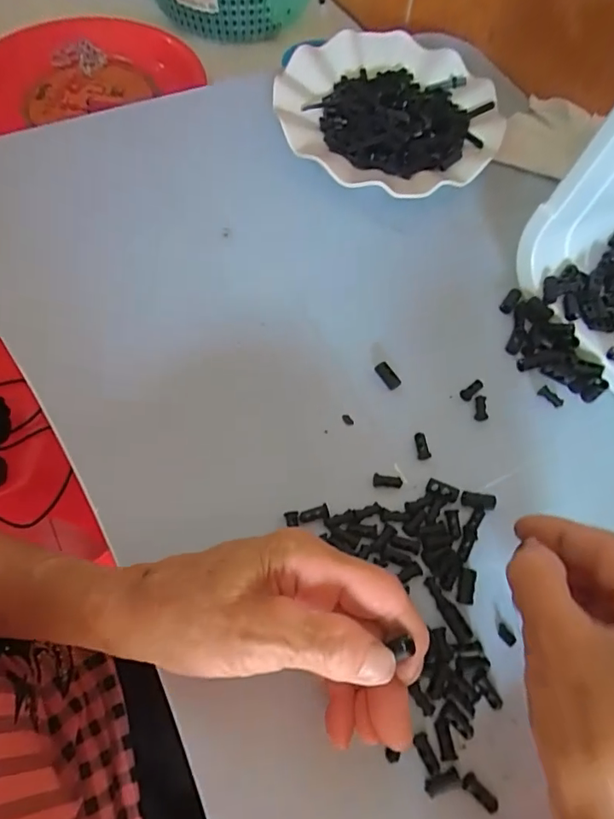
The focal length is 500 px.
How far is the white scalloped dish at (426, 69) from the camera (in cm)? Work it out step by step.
Endpoints: (277, 118), (505, 120)
Real span ~ 17.9 cm
Apparent span = sqrt((505 - 277)**2 + (120 - 118)**2) = 228 px
Distance = focal length * real span / apparent span = 500 * 17.9 / 228 = 39.3 cm
